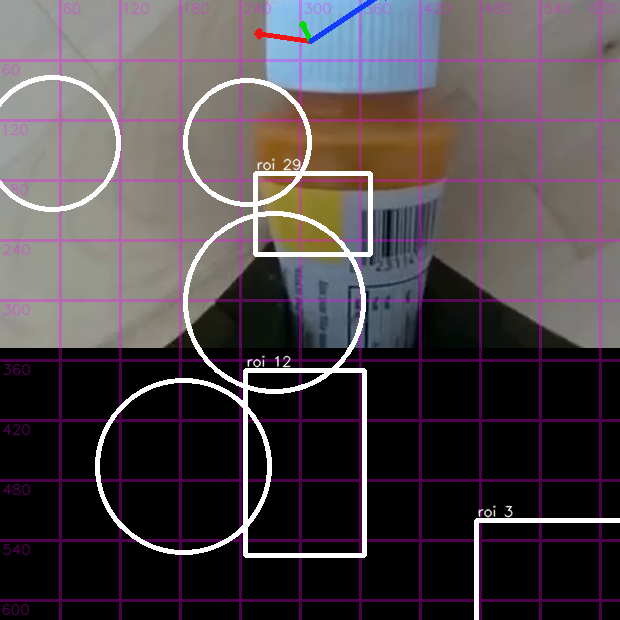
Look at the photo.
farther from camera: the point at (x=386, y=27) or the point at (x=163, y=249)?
the point at (x=163, y=249)

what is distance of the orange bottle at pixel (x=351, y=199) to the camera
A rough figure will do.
3 in

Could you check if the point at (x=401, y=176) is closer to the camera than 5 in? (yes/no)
yes

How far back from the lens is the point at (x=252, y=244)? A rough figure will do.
4 in

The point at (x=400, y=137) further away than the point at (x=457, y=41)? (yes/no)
no

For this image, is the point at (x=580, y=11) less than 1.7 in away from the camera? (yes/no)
no

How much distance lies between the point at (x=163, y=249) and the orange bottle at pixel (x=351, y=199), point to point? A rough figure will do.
2 in

